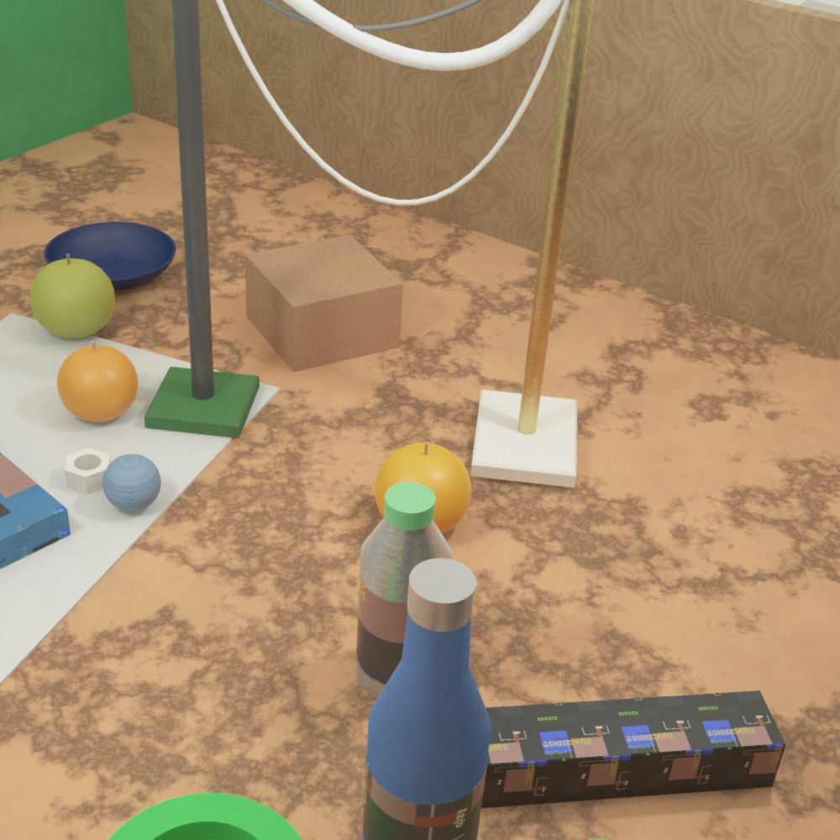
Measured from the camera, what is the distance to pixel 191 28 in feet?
2.890

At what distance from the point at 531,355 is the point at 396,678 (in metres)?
0.448

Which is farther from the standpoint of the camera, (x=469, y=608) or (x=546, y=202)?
(x=546, y=202)

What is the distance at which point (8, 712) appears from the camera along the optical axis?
0.788m

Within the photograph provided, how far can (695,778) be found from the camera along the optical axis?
759mm

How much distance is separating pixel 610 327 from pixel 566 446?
0.781 feet

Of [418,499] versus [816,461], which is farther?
[816,461]

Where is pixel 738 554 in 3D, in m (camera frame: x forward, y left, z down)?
(0.955, -0.240, 0.101)

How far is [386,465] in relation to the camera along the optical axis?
0.930 metres

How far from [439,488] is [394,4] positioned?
2.060ft

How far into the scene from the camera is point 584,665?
0.850m

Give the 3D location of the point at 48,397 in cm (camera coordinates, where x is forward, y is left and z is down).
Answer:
(107.0, 31.3, -1.9)

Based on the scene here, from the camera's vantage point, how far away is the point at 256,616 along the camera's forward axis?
2.858 ft

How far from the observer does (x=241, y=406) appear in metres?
1.050

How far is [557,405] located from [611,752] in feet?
1.302

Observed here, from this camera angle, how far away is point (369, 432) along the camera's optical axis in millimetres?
1060

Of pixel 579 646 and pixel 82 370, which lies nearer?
pixel 579 646
